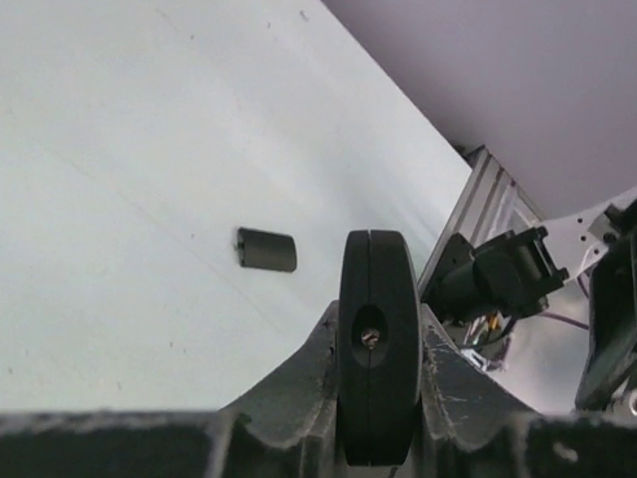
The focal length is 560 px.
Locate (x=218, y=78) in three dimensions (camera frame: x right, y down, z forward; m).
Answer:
(-0.101, -0.166, 0.594)

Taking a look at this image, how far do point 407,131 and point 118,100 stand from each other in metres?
0.381

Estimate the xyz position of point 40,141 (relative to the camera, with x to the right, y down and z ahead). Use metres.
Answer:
(-0.212, -0.075, 0.459)

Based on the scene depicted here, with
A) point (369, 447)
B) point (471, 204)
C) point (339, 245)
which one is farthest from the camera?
point (471, 204)

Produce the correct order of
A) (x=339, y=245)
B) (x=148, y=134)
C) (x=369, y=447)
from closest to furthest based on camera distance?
(x=369, y=447), (x=148, y=134), (x=339, y=245)

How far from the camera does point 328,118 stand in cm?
66.9

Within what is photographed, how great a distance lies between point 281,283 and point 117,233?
14.9 cm

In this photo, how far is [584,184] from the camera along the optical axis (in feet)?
2.635

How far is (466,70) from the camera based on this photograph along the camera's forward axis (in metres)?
0.782

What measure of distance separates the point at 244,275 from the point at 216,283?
28 millimetres

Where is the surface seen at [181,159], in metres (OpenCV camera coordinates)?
(-0.122, -0.072, 0.527)

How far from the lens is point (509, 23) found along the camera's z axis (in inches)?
28.15

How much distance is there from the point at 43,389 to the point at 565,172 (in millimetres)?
722

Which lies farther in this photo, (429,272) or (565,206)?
(565,206)

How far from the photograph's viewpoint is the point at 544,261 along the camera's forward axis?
0.531 meters

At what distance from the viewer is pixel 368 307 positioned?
91 mm

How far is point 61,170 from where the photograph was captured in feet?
1.504

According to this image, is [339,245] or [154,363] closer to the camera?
[154,363]

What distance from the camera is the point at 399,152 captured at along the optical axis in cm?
72.4

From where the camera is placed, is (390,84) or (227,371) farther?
(390,84)

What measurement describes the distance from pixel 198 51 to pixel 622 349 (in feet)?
1.737

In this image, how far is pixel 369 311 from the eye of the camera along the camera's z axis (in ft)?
0.298

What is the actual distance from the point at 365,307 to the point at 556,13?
72.6cm
